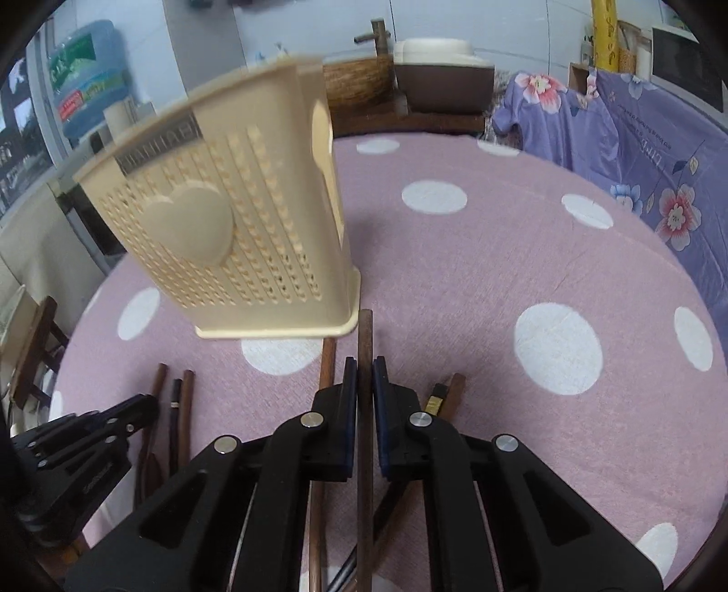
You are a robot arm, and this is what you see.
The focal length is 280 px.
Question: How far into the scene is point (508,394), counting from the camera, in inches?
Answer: 5.3 inches.

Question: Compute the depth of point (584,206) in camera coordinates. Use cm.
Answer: 23.9 centimetres.

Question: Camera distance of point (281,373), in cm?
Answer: 16.6 centimetres.

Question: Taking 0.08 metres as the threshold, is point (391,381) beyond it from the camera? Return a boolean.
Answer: True

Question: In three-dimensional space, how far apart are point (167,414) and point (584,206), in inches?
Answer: 17.7 inches.

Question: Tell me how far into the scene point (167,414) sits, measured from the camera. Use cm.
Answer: 15.1 centimetres.

